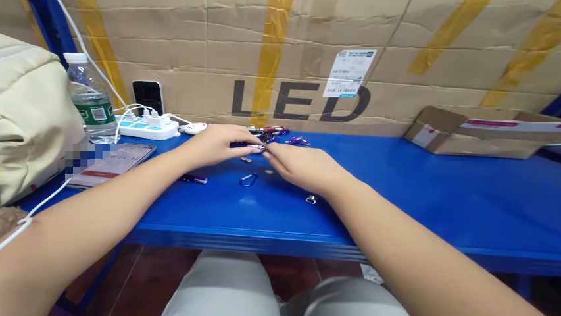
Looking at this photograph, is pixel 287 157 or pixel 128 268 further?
pixel 128 268

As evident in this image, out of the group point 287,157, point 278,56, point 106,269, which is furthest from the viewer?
point 106,269

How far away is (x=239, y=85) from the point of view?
481 mm

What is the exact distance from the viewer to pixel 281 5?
38.0cm

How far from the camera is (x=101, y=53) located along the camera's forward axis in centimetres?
35.6

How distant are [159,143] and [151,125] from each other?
0.188 feet

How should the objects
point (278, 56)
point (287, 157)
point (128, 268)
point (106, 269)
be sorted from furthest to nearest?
point (128, 268)
point (106, 269)
point (278, 56)
point (287, 157)

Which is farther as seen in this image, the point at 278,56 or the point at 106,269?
the point at 106,269

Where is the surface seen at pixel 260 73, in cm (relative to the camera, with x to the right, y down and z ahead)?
(-4.4, -25.7, 47.0)

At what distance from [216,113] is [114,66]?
0.283 m

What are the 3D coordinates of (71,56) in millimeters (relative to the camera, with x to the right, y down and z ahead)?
(-339, -223, 252)

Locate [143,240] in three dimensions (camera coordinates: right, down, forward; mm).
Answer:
(-164, 136, 228)

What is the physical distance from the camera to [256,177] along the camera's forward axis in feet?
1.162

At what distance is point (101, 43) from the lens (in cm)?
34.4

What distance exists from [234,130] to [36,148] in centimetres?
23.7

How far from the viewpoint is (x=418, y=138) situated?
626 mm

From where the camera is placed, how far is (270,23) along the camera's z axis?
15.59 inches

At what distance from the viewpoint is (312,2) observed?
391mm

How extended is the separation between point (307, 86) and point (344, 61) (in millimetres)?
92

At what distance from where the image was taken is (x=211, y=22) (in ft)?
1.219

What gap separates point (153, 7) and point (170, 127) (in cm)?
31.1

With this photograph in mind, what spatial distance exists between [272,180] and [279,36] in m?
0.380
